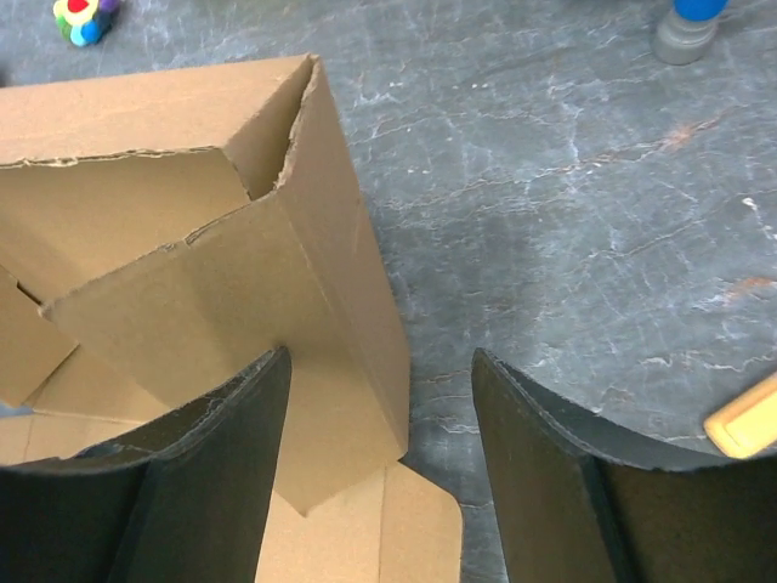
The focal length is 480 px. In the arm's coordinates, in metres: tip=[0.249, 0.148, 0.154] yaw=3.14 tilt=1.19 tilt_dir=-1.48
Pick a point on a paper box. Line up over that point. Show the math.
Paper box: pixel (236, 245)
Where the gripper would land: (440, 400)
Gap right in the picture ≈ -0.027 m
Gap up in the picture ≈ 0.022 m
Picture right, in the arm's axes = (cos(yaw), sin(yaw)) = (cos(3.14), sin(3.14)) = (-1.000, 0.002)
Picture up, in the arm's axes = (-sin(yaw), cos(yaw)) = (-0.002, -1.000)
Move = gap right × picture right + gap up × picture up = -0.027 × (-1.000, 0.002) + 0.022 × (-0.002, -1.000) = (0.027, -0.022) m
New position = tip + move = (0.249, 0.148) + (0.027, -0.022) = (0.276, 0.126) m
Length of the move = √(0.027² + (-0.022)²) = 0.035 m
Lined up already (within 0.02 m)? 0.035 ≥ 0.02, so no
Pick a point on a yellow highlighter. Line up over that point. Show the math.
Yellow highlighter: pixel (743, 428)
Where the gripper would land: (440, 400)
Gap right in the picture ≈ 0.148 m
Gap up in the picture ≈ -0.020 m
Picture right, in the arm's axes = (cos(yaw), sin(yaw)) = (cos(3.14), sin(3.14)) = (-1.000, 0.002)
Picture up, in the arm's axes = (-sin(yaw), cos(yaw)) = (-0.002, -1.000)
Move = gap right × picture right + gap up × picture up = 0.148 × (-1.000, 0.002) + (-0.020) × (-0.002, -1.000) = (-0.148, 0.020) m
New position = tip + move = (0.249, 0.148) + (-0.148, 0.020) = (0.101, 0.168) m
Length of the move = √((-0.148)² + 0.020²) = 0.149 m
Lined up already (within 0.02 m)? 0.149 ≥ 0.02, so no
